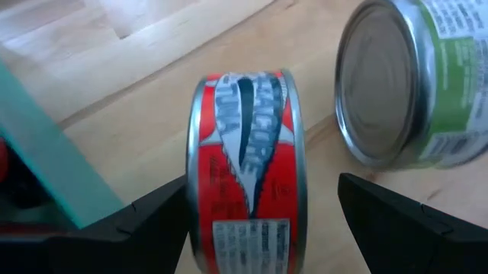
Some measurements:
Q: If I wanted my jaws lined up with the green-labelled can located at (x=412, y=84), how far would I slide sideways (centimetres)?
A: Right: 5.2 cm
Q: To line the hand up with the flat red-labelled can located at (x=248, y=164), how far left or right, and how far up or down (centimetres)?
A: Left: 0.9 cm, up: 2.3 cm
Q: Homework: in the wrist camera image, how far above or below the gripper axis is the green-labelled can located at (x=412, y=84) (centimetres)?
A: Up: 4.4 cm
